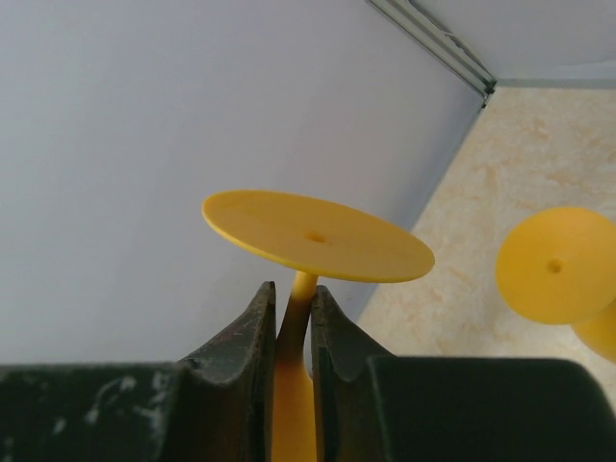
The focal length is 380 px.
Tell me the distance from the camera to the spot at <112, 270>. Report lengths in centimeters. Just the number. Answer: 64.1
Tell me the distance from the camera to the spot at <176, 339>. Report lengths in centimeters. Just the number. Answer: 73.2
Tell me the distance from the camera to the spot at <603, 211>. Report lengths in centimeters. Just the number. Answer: 45.9
